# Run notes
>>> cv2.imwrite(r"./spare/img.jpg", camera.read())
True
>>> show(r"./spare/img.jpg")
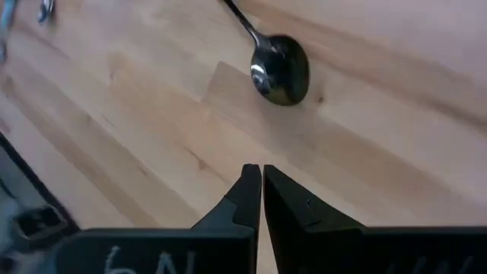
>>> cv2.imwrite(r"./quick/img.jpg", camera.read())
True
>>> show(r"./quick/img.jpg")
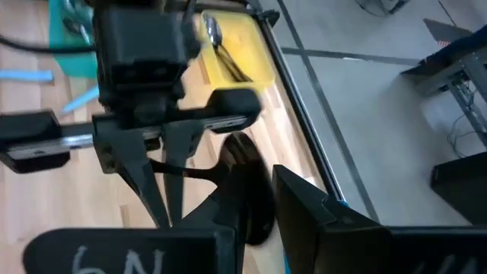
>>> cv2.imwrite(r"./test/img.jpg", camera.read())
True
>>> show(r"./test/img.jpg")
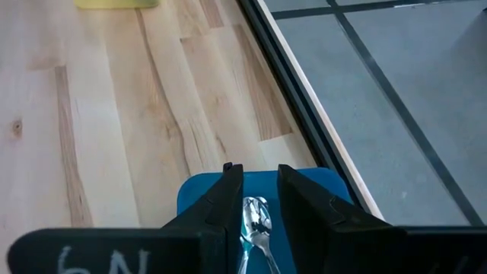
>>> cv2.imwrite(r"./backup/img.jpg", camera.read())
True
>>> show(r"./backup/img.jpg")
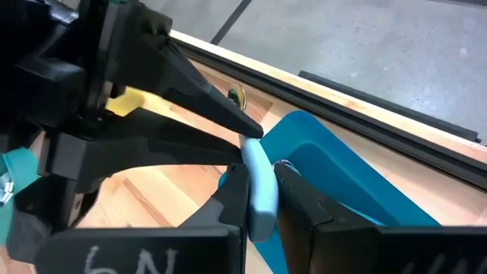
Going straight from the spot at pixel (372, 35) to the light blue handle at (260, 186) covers 1410 mm.
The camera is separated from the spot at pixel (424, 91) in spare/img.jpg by 151 mm.
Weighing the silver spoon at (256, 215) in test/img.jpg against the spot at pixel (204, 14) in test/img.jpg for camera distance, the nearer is the silver spoon at (256, 215) in test/img.jpg.
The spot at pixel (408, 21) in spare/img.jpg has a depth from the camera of 153 mm.
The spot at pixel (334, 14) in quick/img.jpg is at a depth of 2567 mm.
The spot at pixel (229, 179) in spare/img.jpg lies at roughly 218 mm from the camera.
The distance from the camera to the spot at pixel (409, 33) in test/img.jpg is 1692 mm.
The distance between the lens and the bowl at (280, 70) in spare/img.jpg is 166 mm.
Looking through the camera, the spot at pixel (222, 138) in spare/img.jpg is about 218 mm away.
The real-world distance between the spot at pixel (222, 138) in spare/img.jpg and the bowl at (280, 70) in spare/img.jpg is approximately 82 mm.
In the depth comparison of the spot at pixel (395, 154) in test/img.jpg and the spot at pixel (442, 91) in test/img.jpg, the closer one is the spot at pixel (395, 154) in test/img.jpg.
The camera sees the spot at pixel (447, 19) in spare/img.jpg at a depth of 144 mm.
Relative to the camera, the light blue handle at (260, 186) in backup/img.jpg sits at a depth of 87 mm.
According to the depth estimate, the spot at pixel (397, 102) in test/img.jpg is 1417 mm from the camera.
